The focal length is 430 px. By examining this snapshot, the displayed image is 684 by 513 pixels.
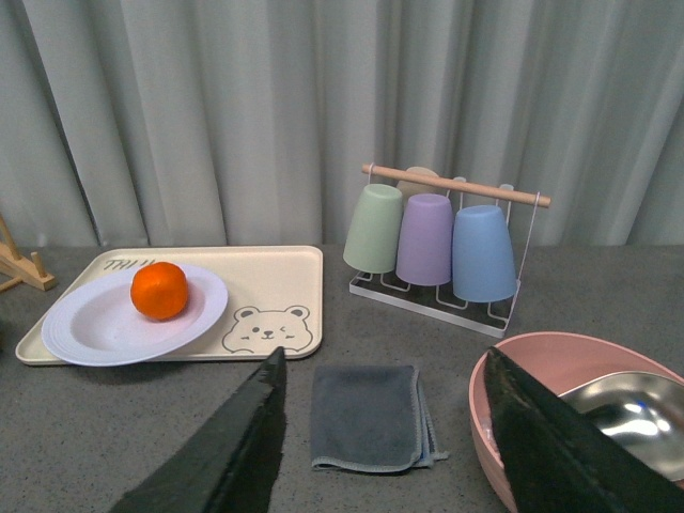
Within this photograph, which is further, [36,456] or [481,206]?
[481,206]

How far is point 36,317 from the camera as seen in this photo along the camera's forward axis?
1.973 feet

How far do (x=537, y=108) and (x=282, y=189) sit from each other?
1.479ft

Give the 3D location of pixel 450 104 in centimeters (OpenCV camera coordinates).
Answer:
(17.5, -25.6, 68.7)

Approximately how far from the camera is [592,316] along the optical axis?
60.5 centimetres

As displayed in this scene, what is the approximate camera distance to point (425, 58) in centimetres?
66.1

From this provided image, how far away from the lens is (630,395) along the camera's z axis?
1.191ft

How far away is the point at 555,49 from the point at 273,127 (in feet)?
1.517

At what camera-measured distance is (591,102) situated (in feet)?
2.180

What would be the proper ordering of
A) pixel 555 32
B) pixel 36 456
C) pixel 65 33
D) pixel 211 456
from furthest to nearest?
1. pixel 555 32
2. pixel 65 33
3. pixel 36 456
4. pixel 211 456

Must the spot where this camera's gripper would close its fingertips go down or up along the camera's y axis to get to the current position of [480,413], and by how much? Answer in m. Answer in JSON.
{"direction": "down", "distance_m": 0.116}

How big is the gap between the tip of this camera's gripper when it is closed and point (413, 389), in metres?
0.381

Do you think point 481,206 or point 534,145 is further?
point 534,145

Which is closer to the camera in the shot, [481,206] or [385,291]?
[481,206]

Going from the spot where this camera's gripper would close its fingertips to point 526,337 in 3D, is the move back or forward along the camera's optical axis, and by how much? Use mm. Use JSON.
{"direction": "forward", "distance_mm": 313}

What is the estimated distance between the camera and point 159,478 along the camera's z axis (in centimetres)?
6.1

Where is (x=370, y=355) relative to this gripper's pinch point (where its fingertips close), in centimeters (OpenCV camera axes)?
(2.7, 9.5, 43.6)

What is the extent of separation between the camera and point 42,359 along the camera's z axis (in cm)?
50.9

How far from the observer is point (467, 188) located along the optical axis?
567 millimetres

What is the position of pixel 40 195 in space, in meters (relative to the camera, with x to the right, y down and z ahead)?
(-0.518, -0.114, 0.722)

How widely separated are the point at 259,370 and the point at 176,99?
25.85 inches

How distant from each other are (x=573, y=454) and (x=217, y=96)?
2.286 feet

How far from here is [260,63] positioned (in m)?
0.622

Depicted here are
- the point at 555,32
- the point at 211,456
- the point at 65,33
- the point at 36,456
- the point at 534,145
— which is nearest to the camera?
the point at 211,456

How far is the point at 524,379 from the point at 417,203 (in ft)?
1.550

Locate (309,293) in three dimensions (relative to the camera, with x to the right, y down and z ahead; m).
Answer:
(-0.050, 0.048, 0.648)

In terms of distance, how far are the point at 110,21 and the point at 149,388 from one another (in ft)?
1.710
